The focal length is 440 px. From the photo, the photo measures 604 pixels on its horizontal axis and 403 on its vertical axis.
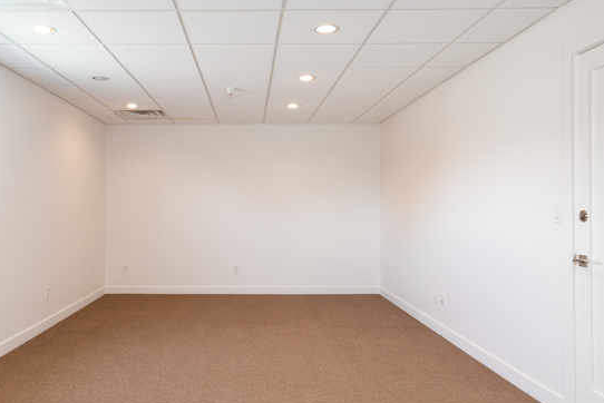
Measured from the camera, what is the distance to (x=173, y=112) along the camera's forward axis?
5.63 meters

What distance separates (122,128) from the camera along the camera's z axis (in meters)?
6.29

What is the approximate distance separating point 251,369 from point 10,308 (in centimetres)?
225

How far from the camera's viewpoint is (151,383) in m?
3.14

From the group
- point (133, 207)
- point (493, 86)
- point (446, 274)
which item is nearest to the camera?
point (493, 86)

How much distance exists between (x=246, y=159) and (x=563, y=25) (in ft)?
14.3

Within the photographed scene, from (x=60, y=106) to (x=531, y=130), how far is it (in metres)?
4.56

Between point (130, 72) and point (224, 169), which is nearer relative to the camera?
point (130, 72)

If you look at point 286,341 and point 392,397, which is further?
point 286,341

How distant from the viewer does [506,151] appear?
359 centimetres

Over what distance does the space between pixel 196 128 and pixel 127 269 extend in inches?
93.4

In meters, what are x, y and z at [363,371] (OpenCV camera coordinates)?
(0.47, 1.39, 3.59)

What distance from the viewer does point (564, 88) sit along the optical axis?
9.74 ft

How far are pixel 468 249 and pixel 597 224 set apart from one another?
1495mm

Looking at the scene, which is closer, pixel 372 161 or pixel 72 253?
pixel 72 253

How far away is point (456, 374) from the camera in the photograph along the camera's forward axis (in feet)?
11.8

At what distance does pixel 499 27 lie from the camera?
10.8 feet

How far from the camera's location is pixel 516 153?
11.4ft

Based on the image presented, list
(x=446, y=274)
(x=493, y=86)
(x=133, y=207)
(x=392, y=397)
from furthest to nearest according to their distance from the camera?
(x=133, y=207)
(x=446, y=274)
(x=493, y=86)
(x=392, y=397)

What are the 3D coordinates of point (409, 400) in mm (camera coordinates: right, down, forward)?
(712, 1379, 3089)

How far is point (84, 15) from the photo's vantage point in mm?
2695

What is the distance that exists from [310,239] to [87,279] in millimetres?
3226

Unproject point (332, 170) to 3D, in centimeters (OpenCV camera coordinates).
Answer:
(40, -44, 671)
